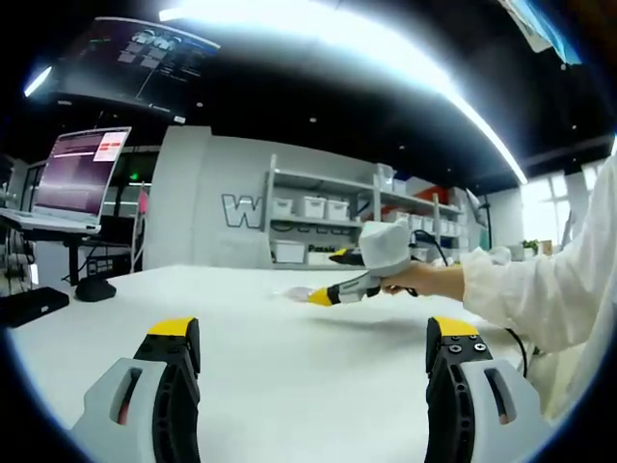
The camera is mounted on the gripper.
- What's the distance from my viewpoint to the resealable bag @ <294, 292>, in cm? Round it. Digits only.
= 50
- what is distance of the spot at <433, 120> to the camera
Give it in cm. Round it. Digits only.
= 254
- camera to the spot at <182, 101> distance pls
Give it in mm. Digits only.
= 2185
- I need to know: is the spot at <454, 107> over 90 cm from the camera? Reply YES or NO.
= YES
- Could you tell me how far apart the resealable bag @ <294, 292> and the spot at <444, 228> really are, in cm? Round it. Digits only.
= 427
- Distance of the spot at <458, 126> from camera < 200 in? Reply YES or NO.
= YES
